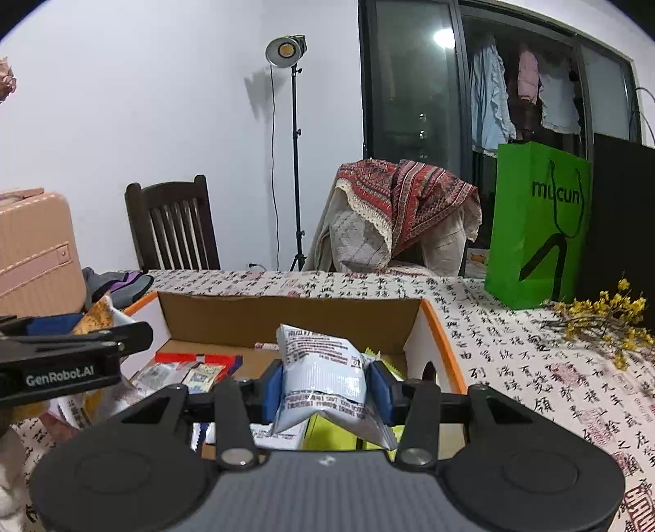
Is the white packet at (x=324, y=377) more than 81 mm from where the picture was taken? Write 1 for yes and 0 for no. 1
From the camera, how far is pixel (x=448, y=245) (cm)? ~109.2 cm
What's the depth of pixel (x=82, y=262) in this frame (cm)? ~57.4 cm
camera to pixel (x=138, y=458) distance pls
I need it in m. ~0.048 m
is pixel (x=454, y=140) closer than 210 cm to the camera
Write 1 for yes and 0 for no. 1
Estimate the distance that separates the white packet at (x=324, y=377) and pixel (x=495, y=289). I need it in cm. ~46.7 cm
